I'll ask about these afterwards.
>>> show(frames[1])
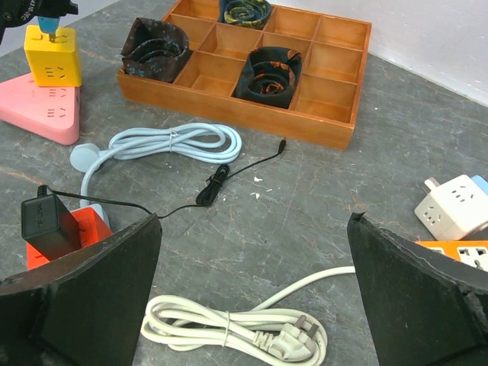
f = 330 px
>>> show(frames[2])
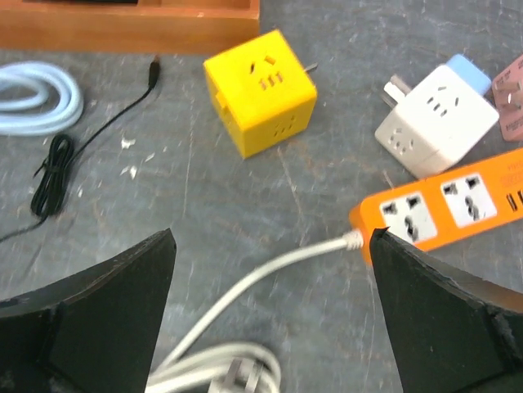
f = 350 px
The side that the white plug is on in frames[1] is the right.
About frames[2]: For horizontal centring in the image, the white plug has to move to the left.
